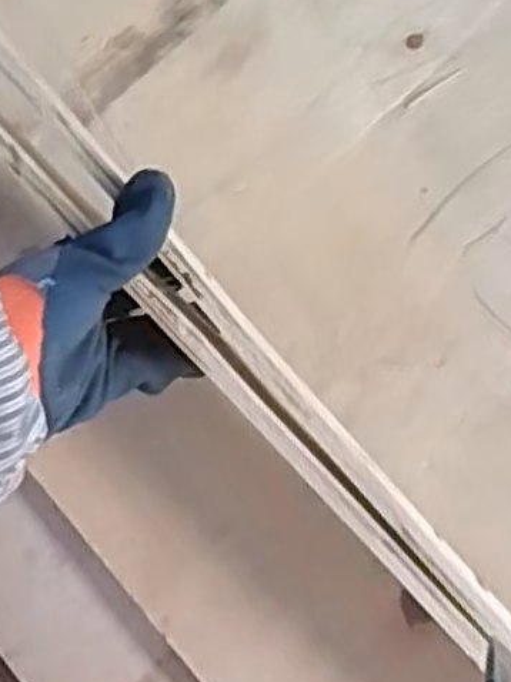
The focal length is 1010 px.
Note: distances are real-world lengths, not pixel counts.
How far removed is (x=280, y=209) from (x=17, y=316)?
0.20 metres

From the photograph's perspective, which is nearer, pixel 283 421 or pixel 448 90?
pixel 283 421

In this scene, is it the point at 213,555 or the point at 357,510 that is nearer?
the point at 357,510

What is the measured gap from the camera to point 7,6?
22.76 inches

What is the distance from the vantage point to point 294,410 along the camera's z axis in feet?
1.51

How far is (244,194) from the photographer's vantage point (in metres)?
0.56

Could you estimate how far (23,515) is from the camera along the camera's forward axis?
1.754ft

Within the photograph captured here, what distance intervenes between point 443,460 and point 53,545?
0.20m

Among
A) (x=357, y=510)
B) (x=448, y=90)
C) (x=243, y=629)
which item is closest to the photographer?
(x=357, y=510)

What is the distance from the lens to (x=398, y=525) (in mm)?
450

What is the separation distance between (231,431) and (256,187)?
0.14 metres

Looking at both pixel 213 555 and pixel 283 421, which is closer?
pixel 283 421

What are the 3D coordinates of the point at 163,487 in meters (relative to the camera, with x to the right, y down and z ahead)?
(-0.048, 0.074, 0.527)

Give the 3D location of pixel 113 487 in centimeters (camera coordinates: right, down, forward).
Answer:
(-7.3, 7.4, 52.8)

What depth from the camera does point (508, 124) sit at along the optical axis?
1.854 feet

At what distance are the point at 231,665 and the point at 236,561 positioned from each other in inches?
1.86

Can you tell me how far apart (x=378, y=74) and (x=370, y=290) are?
0.12 meters

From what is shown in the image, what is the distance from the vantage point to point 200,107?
56.3 centimetres

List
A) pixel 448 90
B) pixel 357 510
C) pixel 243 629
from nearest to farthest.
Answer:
pixel 357 510, pixel 243 629, pixel 448 90

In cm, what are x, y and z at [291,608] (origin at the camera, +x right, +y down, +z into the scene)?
(1.7, 12.8, 51.5)

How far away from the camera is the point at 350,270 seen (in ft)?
1.81

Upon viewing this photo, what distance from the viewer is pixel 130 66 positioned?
0.57m

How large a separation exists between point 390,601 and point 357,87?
27.2 cm
